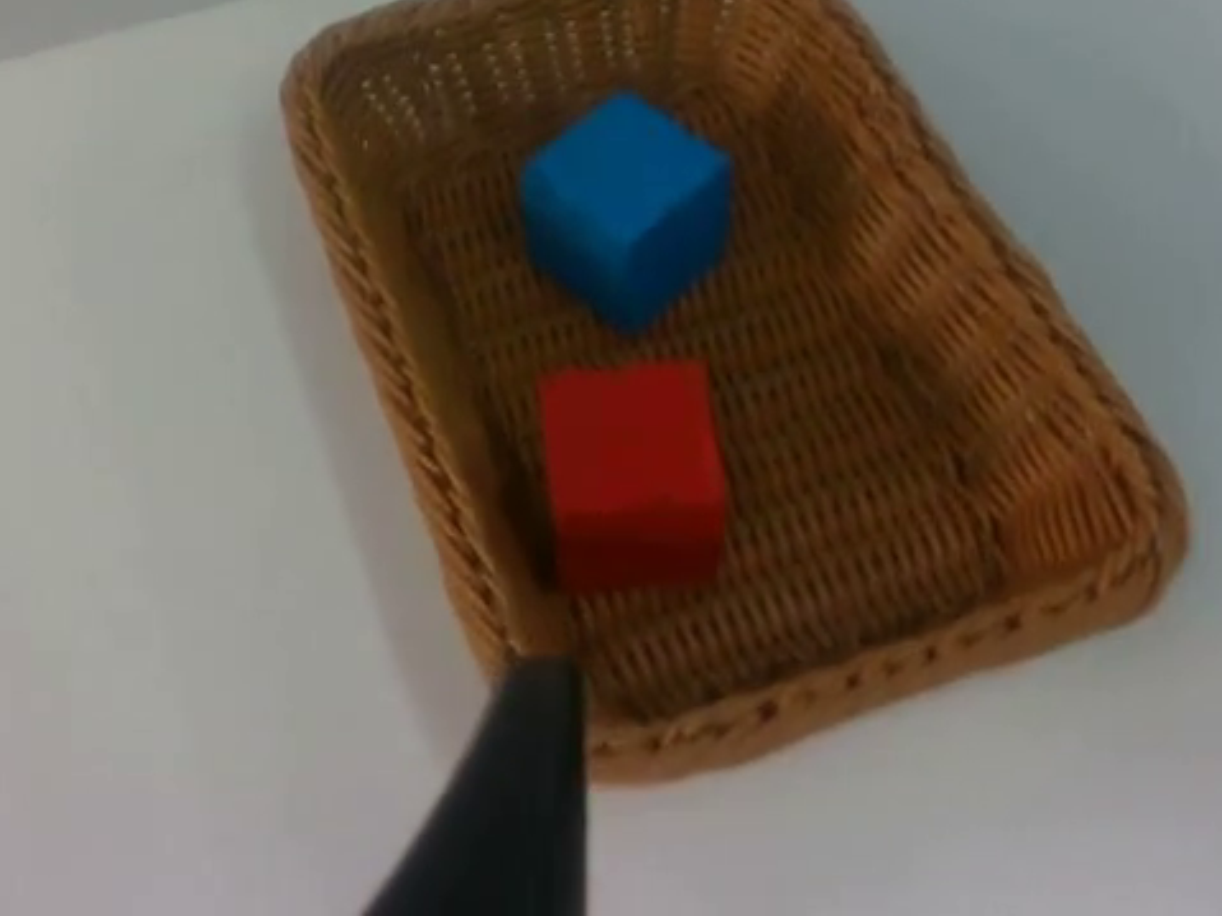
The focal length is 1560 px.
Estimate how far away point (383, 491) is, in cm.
51.6
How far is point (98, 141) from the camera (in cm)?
61.2
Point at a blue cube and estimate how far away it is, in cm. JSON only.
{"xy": [626, 200], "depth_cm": 50.0}
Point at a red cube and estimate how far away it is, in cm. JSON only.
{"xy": [631, 450], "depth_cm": 44.7}
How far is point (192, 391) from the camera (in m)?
0.542
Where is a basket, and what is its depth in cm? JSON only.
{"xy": [955, 496], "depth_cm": 49.1}
